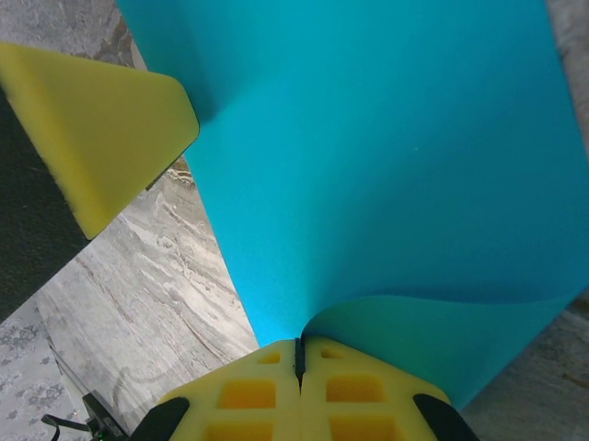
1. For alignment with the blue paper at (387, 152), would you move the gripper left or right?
right
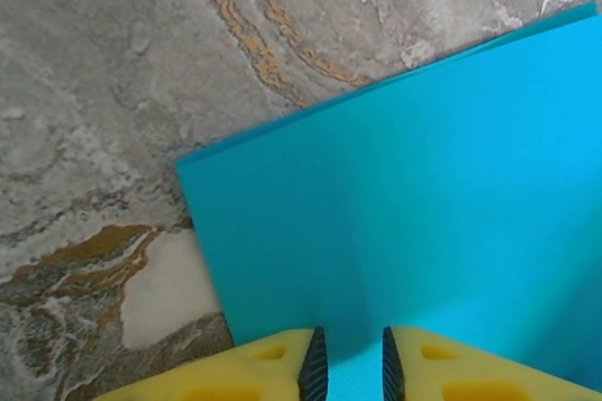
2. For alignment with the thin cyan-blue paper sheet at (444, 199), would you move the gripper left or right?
right
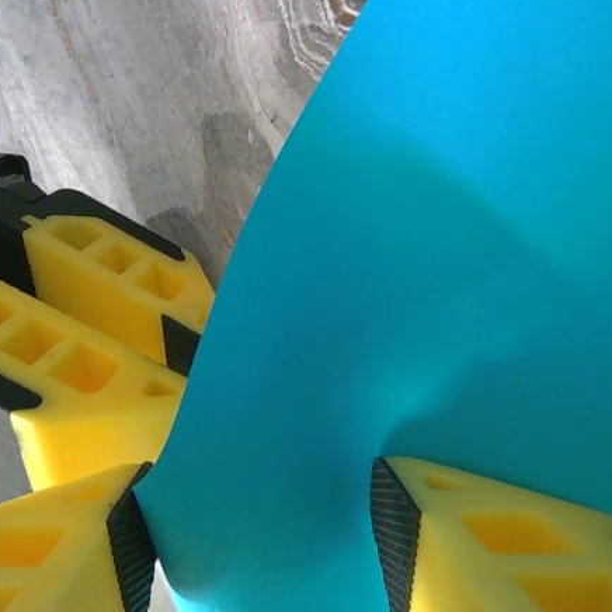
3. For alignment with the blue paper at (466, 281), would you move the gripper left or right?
right
